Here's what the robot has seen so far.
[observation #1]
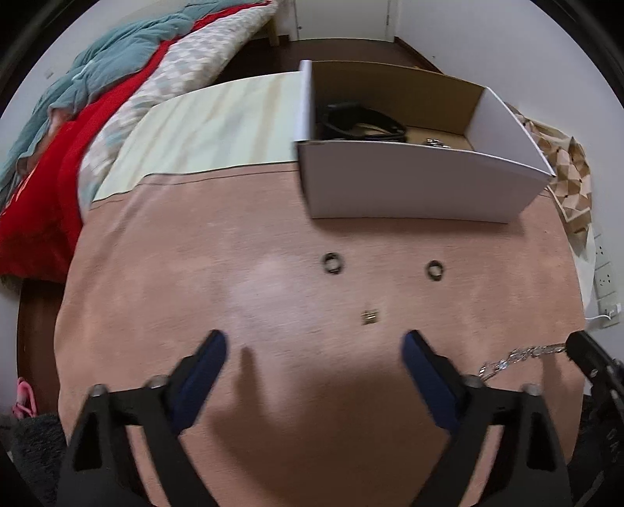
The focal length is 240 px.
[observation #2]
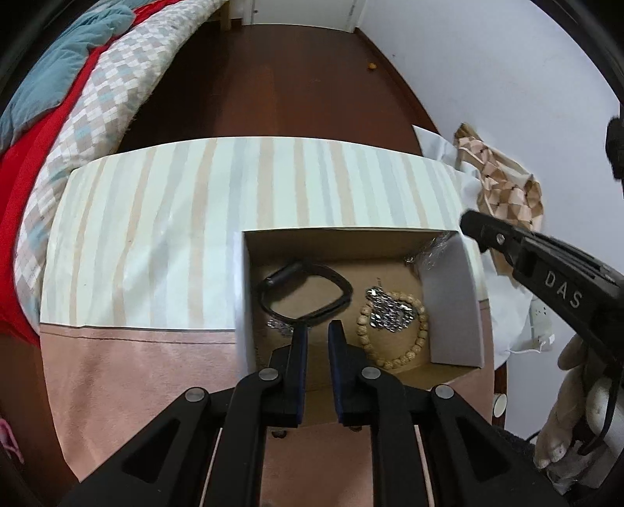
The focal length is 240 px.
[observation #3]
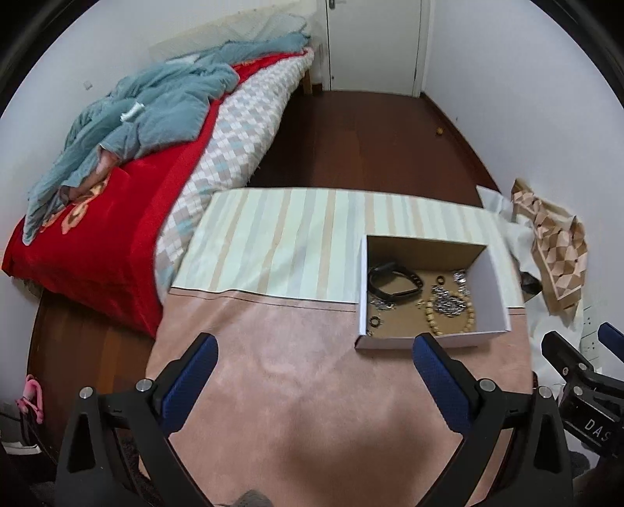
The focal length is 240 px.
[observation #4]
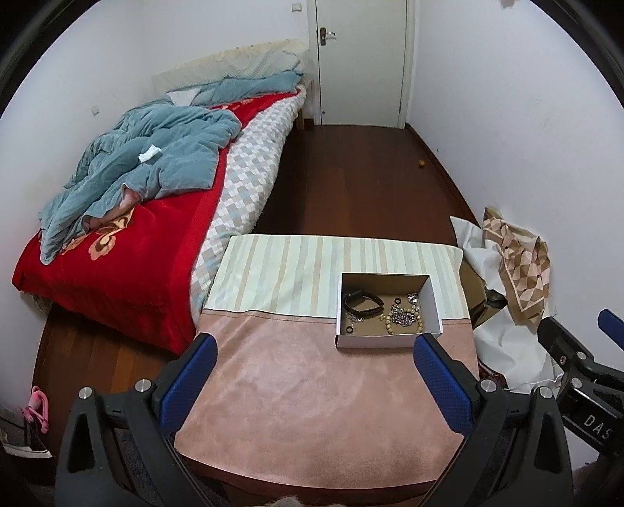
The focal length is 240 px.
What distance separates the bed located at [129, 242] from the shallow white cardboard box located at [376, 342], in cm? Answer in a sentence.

Between the bed located at [129, 242] and the shallow white cardboard box located at [376, 342], the distance is 67.7 cm.

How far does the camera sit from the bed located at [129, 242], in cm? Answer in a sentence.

The estimated depth of the bed located at [129, 242] from the camera is 53.0 cm.

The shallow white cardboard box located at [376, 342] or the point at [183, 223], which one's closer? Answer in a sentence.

Between the shallow white cardboard box located at [376, 342] and the point at [183, 223], the nearer to the camera turns out to be the shallow white cardboard box located at [376, 342].

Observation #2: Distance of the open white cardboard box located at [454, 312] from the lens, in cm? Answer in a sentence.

The camera is separated from the open white cardboard box located at [454, 312] by 18.6 cm.

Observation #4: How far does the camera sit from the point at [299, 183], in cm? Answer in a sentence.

The distance from the camera to the point at [299, 183] comes out to 149.6 cm.

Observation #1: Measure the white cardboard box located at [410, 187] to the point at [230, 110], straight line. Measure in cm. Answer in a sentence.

As the crow flies, the white cardboard box located at [410, 187] to the point at [230, 110] is 23.0 cm.

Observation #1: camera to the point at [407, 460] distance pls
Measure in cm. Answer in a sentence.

The camera sees the point at [407, 460] at a depth of 10.4 cm.

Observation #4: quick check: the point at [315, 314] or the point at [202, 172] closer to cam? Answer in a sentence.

Looking at the point at [315, 314] and the point at [202, 172], the camera sits closer to the point at [315, 314].

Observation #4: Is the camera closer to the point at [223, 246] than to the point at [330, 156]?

yes

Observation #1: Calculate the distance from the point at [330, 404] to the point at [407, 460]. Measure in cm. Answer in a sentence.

Measured in 3D, the distance from the point at [330, 404] to the point at [407, 460] is 6.7 cm.

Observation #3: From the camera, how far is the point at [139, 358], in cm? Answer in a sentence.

Relative to the camera, the point at [139, 358] sits at a depth of 68.4 cm.

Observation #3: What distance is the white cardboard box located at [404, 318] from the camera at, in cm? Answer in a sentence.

The distance between the lens and the white cardboard box located at [404, 318] is 29.1 cm.

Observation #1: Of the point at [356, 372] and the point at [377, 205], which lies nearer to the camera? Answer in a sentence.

The point at [356, 372] and the point at [377, 205] differ in depth, and the closer of them is the point at [356, 372].

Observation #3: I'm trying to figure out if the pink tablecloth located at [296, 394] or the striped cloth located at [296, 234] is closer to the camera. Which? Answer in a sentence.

Of the pink tablecloth located at [296, 394] and the striped cloth located at [296, 234], the shallower in depth is the pink tablecloth.

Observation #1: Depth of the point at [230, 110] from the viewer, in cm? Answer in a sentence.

As far as I can tell, the point at [230, 110] is 22.9 cm from the camera.

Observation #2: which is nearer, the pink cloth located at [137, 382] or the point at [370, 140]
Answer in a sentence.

The nearer to the camera, of the pink cloth located at [137, 382] and the point at [370, 140], is the pink cloth located at [137, 382].

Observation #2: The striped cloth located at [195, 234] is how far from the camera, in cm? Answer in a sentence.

From the lens, the striped cloth located at [195, 234] is about 20.3 cm away.

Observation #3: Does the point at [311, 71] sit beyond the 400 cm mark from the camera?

no

